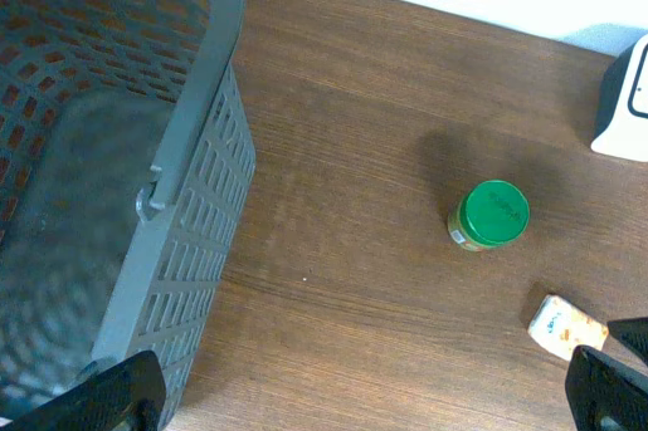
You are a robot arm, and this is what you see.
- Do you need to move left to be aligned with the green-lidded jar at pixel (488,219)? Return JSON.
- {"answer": false}
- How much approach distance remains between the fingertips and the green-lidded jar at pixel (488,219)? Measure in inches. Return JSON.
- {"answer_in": 12.2}
